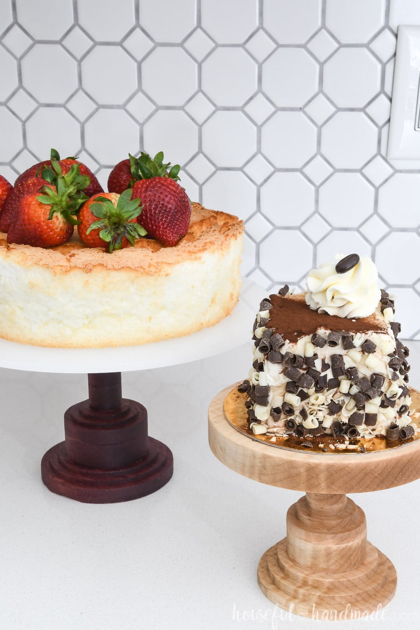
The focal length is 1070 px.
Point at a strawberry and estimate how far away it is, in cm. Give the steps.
Position in the image: (45, 217)
Edge pixels: (9, 242), (77, 169)
Size in the image = sqrt((77 - 9)^2 + (242 - 169)^2) = 100 px
True size ≈ 6.6 cm
Distance from the camera = focal length * true size / size in the image = 1070 * 6.6 / 100 = 70.6 cm
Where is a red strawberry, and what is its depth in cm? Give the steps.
Position in the image: (139, 171)
Edge pixels: (108, 179), (178, 164)
Size in the image = sqrt((178 - 108)^2 + (179 - 164)^2) = 72 px
True size ≈ 5.2 cm
Distance from the camera = focal length * true size / size in the image = 1070 * 5.2 / 72 = 77.3 cm
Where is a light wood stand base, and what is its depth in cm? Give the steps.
Position in the image: (326, 562)
Edge pixels: (286, 523), (381, 607)
Size in the image = sqrt((381 - 286)^2 + (607 - 523)^2) = 127 px
True size ≈ 7.6 cm
Distance from the camera = focal length * true size / size in the image = 1070 * 7.6 / 127 = 64.0 cm
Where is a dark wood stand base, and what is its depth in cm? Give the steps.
Position in the image: (106, 449)
Edge pixels: (97, 502), (119, 372)
Size in the image = sqrt((119 - 97)^2 + (502 - 372)^2) = 132 px
True size ≈ 9.6 cm
Distance from the camera = focal length * true size / size in the image = 1070 * 9.6 / 132 = 77.8 cm
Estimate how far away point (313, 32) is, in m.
0.976
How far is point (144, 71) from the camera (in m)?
1.003
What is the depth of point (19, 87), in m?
1.023
